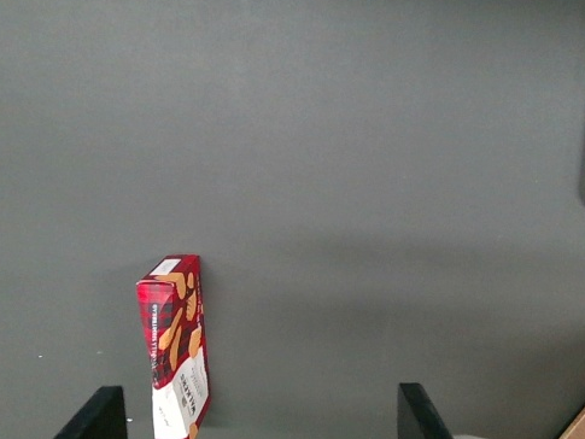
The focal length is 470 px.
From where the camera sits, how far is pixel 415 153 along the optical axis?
56.0 centimetres

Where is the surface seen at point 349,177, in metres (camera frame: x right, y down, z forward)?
(0.068, -0.050, 0.568)

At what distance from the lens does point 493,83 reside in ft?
1.77

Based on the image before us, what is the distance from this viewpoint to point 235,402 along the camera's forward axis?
0.64 m

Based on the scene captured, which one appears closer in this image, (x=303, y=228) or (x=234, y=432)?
(x=303, y=228)

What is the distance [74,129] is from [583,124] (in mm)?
602

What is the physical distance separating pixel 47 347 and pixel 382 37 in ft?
1.92

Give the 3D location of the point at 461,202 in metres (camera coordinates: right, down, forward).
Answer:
(0.206, -0.021, 0.570)

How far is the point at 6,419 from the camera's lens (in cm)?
65.5

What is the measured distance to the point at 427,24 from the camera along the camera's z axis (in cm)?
53.0

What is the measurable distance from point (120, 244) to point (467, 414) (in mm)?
520

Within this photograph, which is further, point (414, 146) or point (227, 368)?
point (227, 368)

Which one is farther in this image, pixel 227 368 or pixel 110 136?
pixel 227 368

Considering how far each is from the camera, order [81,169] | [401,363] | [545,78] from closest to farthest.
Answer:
[545,78] < [81,169] < [401,363]

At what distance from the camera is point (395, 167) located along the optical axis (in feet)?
1.85

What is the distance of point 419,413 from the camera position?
0.12 metres

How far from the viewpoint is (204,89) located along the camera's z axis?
55.1cm

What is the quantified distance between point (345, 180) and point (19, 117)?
39.9 cm

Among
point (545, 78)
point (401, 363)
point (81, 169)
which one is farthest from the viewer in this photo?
point (401, 363)

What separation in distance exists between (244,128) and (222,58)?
0.268 ft

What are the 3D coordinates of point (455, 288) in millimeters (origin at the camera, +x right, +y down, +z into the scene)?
(208, 89, 594)

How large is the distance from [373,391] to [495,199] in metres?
0.30

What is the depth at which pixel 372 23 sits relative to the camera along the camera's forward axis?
0.53m
